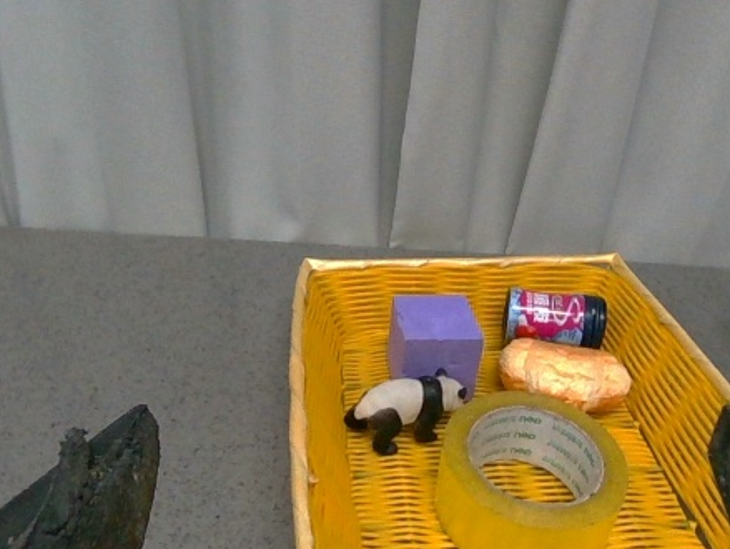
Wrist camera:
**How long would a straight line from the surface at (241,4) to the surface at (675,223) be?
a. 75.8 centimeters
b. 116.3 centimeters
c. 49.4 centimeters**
c.

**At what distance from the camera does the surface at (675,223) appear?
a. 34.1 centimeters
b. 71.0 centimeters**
b.

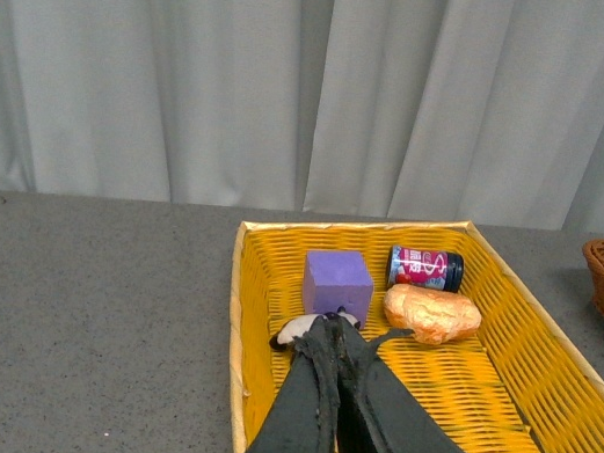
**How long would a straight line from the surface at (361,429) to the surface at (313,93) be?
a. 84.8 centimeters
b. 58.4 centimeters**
b.

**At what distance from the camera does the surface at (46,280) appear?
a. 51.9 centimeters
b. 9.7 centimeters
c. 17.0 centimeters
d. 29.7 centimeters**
a.

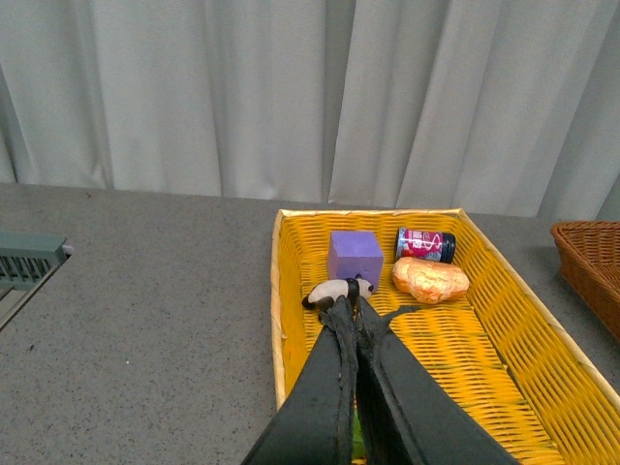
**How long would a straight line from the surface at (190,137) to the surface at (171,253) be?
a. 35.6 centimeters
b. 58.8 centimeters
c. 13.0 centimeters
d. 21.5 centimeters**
d.

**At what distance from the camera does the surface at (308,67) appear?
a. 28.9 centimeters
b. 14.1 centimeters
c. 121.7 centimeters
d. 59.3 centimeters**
d.

